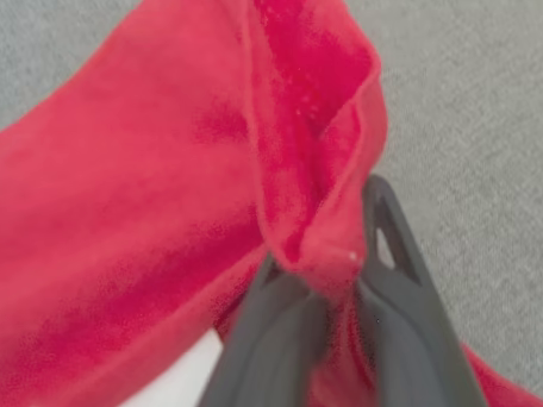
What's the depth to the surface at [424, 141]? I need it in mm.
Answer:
203 millimetres
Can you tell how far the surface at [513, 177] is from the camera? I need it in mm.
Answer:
195 millimetres
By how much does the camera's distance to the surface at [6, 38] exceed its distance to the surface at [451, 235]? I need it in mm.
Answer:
48 millimetres
